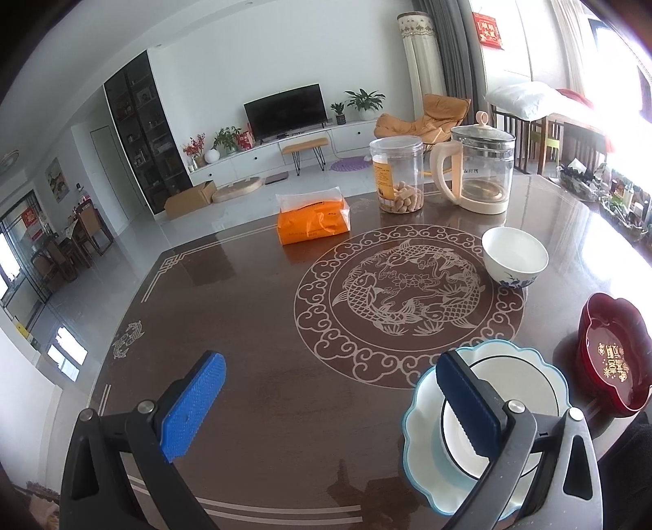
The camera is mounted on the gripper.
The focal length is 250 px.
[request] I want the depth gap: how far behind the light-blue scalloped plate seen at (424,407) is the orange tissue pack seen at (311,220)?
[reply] 30 centimeters
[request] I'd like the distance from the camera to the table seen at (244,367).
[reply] 31 centimeters
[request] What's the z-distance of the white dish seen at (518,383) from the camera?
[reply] 17 centimeters
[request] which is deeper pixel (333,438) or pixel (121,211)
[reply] Pixel (121,211)
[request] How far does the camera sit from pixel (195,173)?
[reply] 249 centimeters
